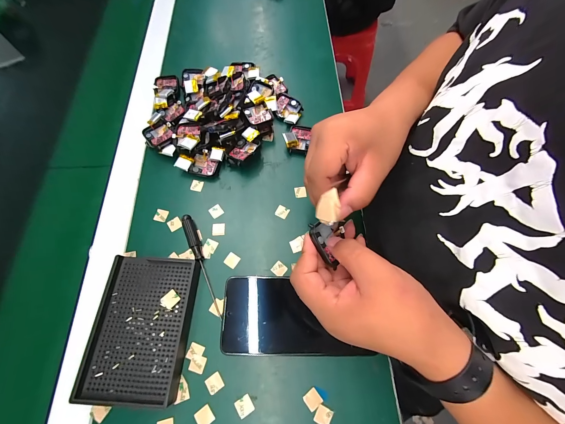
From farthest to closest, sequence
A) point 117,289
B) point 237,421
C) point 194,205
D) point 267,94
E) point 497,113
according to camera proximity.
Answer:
1. point 267,94
2. point 194,205
3. point 117,289
4. point 237,421
5. point 497,113

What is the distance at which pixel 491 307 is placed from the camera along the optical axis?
17.7 centimetres

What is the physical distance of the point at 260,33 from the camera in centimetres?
45.7

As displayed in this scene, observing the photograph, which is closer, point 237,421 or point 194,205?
point 237,421

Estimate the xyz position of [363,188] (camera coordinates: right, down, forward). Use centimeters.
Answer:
(7.1, -2.1, 21.3)

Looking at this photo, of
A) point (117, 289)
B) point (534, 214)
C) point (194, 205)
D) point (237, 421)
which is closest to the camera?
point (534, 214)

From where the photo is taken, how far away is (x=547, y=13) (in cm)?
16.7

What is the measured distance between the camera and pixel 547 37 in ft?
0.534

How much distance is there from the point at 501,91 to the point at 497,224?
9.9 centimetres

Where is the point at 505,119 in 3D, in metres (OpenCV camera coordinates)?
(0.160, -0.066, 0.176)

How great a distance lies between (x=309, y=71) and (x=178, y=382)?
47.9 centimetres

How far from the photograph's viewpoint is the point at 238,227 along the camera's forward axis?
312 millimetres

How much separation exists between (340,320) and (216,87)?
356 millimetres

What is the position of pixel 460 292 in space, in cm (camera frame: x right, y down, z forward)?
(14.7, 6.6, 20.1)

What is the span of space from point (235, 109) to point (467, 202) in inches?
11.25

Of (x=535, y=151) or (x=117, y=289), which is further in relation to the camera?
(x=117, y=289)

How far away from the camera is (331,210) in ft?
0.595

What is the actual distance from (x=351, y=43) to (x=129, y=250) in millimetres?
1070

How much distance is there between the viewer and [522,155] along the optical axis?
0.540ft

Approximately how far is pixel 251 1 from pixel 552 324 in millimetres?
641

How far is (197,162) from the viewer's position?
1.115 feet

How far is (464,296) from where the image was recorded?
19.8 centimetres

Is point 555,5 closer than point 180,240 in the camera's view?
Yes
